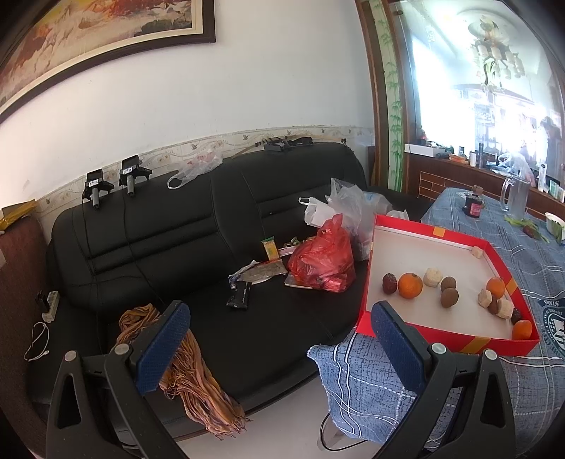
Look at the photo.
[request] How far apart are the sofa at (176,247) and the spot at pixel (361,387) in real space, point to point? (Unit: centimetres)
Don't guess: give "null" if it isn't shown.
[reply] Roughly 83 centimetres
